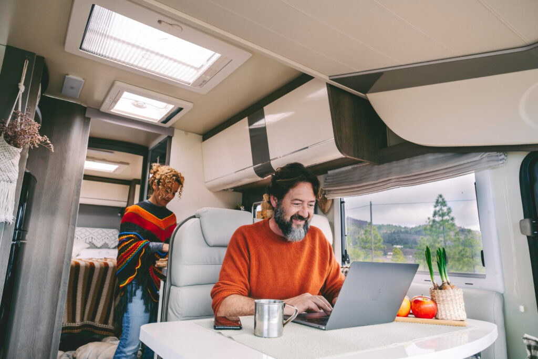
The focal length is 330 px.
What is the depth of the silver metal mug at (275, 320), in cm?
86.7
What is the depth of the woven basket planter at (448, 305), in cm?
122.5
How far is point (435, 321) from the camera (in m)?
1.170
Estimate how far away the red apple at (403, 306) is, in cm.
125.1
